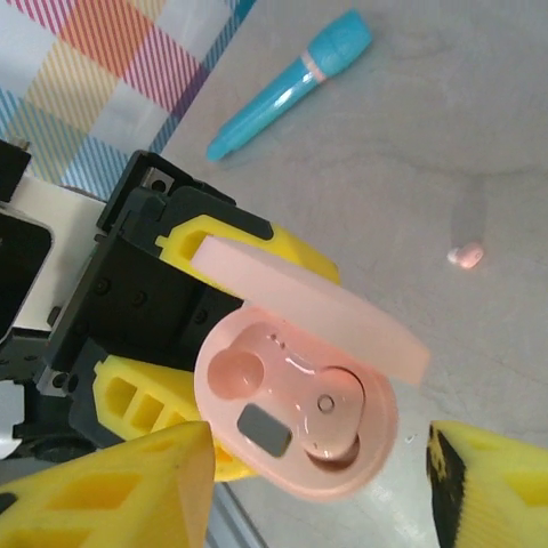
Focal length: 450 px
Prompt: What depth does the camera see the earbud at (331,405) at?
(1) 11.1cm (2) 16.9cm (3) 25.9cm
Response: 1

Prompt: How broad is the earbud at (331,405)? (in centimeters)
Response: 1.5cm

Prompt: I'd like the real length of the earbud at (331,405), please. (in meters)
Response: 0.023m

